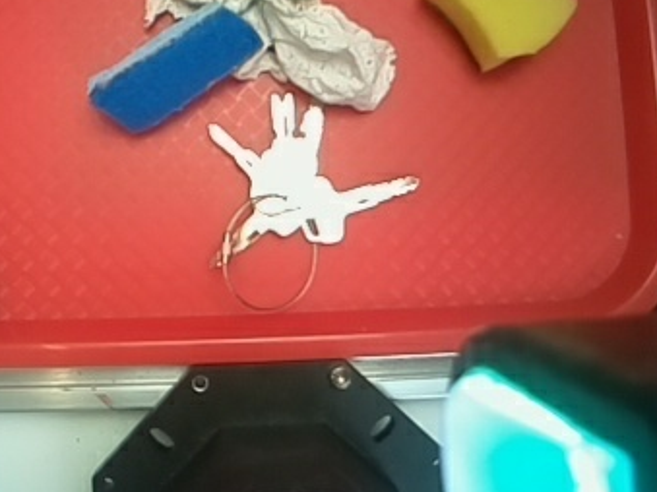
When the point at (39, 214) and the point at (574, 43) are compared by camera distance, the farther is the point at (574, 43).
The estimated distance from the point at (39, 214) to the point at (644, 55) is 29.5 centimetres.
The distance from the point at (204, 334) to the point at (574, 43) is 22.5 centimetres.
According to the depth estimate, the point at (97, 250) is 28.2 centimetres from the camera.
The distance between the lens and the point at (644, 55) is 31.6 centimetres.
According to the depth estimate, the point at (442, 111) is 30.9 centimetres from the camera.
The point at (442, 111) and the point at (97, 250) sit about 17.4 centimetres from each other.
